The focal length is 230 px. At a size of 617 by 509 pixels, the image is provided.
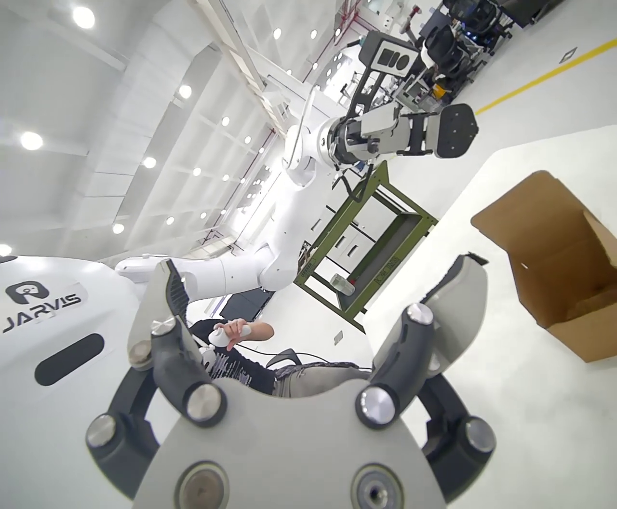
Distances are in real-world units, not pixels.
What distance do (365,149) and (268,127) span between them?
289.36 inches

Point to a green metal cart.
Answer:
[370,240]

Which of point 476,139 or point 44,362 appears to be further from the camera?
point 476,139

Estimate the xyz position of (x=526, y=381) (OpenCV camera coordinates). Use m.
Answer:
(0.275, 0.159, 0.243)

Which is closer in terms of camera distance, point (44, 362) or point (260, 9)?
point (44, 362)

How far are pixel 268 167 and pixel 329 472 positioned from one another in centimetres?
683.9

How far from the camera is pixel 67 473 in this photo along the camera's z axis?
176mm

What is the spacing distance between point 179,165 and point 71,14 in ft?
9.101

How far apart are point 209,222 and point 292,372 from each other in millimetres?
6325

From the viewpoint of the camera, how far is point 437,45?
314.6 centimetres

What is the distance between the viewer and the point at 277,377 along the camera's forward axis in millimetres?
928

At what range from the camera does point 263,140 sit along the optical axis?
261.88 inches

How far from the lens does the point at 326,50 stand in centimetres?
637.8

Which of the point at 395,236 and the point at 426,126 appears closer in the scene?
the point at 426,126

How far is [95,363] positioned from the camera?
239mm

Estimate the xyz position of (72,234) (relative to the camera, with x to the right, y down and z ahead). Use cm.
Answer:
(-369.4, -19.6, 375.8)

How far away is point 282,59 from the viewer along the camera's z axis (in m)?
5.685

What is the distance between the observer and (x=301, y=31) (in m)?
5.623
